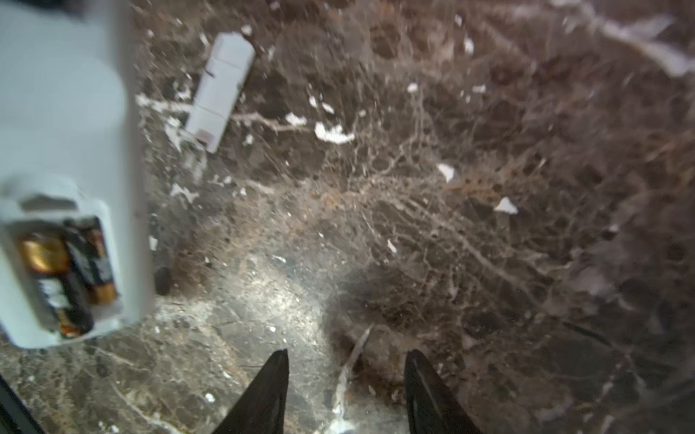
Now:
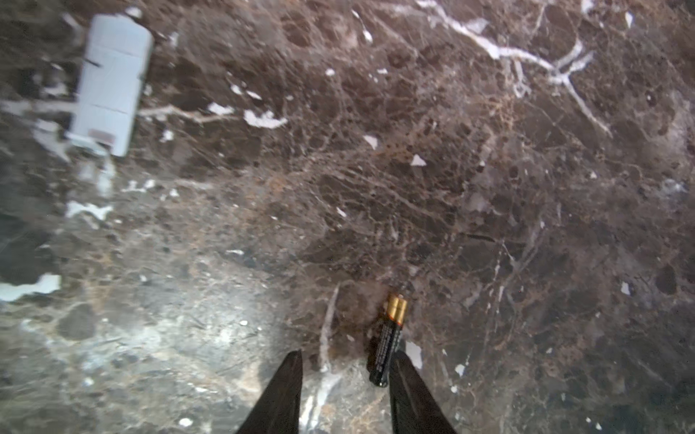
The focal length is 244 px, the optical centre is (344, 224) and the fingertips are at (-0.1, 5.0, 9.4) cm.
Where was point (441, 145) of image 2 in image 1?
[547, 191]
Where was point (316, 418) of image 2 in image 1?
out of view
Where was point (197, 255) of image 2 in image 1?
[248, 252]
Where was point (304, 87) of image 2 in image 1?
[379, 103]
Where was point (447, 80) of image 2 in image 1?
[576, 104]
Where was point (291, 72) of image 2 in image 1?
[369, 87]
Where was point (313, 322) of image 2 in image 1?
[335, 355]
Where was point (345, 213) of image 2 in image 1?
[396, 248]
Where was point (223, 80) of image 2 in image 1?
[303, 92]
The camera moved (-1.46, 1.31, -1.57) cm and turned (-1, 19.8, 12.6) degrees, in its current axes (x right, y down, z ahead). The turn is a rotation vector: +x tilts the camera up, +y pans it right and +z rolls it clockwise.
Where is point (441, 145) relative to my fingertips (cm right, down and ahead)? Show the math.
Same point in image 1: (547, 191)
Lens distortion: small, but non-square pixels can throw off triangulation
Depth by eye ~ 13.8 cm
Right of the camera ~ 5.5 cm
Down from the camera ~ -4.2 cm
From the fingertips = (right, down, depth) - fingertips = (5.5, -4.2, 13.8) - (-0.1, 5.0, 9.4) = (5.6, -9.2, 4.4) cm
Is that point where the fingertips would close? no
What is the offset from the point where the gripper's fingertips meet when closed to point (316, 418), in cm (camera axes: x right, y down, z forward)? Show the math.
Same point in image 1: out of view, so can't triangulate
Depth by eye ~ 12.8 cm
Right of the camera ~ -1.5 cm
Down from the camera ~ 9.5 cm
From the fingertips = (right, down, depth) - fingertips = (-1.5, 9.5, 12.8) - (-0.1, 5.0, 9.4) = (-1.4, 4.5, 3.4) cm
Is that point where the fingertips would close? no
